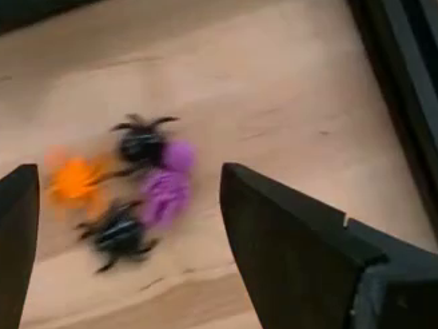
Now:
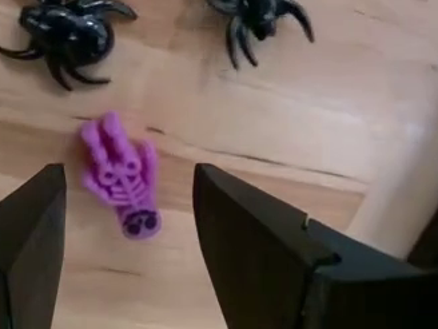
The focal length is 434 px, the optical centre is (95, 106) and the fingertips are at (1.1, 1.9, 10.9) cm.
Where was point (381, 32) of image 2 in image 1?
[273, 138]
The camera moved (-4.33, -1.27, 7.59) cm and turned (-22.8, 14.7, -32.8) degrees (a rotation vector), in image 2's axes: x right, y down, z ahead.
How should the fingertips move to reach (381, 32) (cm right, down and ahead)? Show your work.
Same point in image 1: (273, 138)
Lens distortion: small
With the camera's turn undone = (273, 138) rotated by (22.8, -14.7, 32.8) degrees = (163, 31)
Disparity in x = 163 - 381 = -218 px
Pixels from centre = 163 - 95 = 68 px
Depth = (focal length * move right - pixels from centre * move ahead) / disparity = (434 * (-4.33) - 68 * 7.59) / (-218) = (-1879.22 - 516.12) / (-218) = -2395.34 / (-218) = 11.0 cm
Right of the camera = (x - centre x) * depth / focal length = (381 - 95) * 11.0 / 434 = 7.2 cm
Down from the camera = (y - centre y) * depth / focal length = (32 - 106) * 11.0 / 434 = -1.9 cm
From the fingertips = (right, down, depth) - fingertips = (7.2, -1.9, 11.0) - (1.1, 1.9, 10.9) = (6.1, -3.8, 0.1) cm
If I closed now, would that point be between the fingertips? no
